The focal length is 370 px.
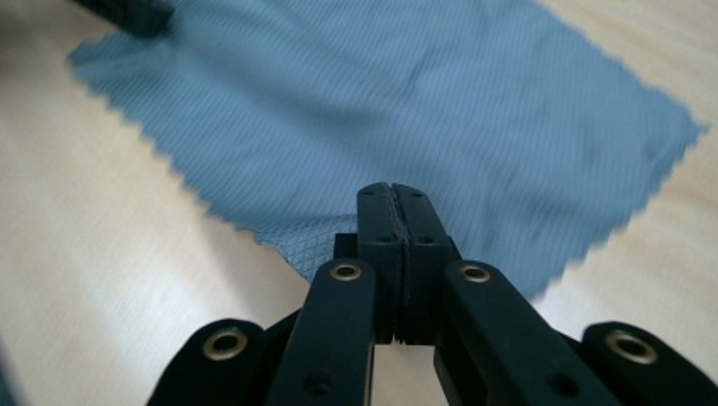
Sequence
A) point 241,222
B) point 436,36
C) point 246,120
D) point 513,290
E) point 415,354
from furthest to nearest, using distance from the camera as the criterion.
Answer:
point 436,36
point 246,120
point 241,222
point 415,354
point 513,290

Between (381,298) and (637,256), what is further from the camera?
(637,256)

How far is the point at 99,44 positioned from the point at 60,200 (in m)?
0.10

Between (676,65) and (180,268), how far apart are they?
0.28 m

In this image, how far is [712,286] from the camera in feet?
0.49

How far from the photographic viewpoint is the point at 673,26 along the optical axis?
0.22 metres

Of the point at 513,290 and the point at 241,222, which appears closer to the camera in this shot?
the point at 513,290

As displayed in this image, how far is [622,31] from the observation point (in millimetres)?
216

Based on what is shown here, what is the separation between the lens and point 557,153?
0.18m

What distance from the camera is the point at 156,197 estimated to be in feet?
0.54

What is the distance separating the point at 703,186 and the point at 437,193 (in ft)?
0.41

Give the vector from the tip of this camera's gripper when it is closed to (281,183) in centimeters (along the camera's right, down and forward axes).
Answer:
(-4.3, -1.5, 5.4)

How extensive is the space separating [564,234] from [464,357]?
117 millimetres

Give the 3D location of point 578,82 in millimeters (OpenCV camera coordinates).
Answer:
(119, -65, 198)

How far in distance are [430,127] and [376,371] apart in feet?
0.37

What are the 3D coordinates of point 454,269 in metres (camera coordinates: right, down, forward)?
(0.019, 0.013, 0.074)

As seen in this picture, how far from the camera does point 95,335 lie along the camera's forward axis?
0.452 ft

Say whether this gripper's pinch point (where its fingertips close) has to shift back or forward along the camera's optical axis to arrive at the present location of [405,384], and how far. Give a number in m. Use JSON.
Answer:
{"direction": "forward", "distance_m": 0.020}

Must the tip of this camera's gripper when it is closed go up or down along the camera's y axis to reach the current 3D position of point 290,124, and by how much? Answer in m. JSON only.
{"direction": "up", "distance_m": 0.045}

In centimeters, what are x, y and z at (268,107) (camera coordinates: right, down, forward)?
(-4.5, -4.8, 18.4)

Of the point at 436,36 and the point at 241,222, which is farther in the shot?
the point at 436,36

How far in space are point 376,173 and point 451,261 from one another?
9.5 cm

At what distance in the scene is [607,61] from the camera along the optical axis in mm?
205

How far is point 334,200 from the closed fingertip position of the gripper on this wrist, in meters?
0.05

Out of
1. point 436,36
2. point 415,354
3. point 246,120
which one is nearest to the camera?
point 415,354

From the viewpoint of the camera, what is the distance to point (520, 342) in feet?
0.18

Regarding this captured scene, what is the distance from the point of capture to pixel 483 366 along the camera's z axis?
5.6cm
